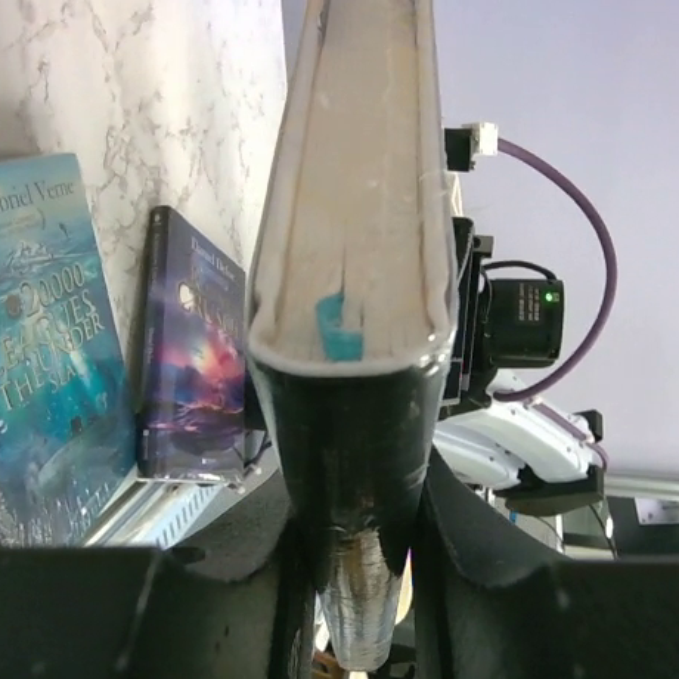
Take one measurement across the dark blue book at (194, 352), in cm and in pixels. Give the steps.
Actual size ≈ 21.4 cm
Endpoints: (190, 481), (199, 232)
Apparent size = √((199 − 190)² + (481 − 232)²) = 249 px
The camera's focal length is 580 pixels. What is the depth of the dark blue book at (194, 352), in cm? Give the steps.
Distance = focal length × actual size / apparent size = 580 × 21.4 / 249 = 49.8 cm
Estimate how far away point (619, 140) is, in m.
0.71
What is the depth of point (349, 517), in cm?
7.5
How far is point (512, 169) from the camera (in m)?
0.76
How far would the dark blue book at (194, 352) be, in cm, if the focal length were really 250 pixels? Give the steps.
Distance = focal length × actual size / apparent size = 250 × 21.4 / 249 = 21.5 cm
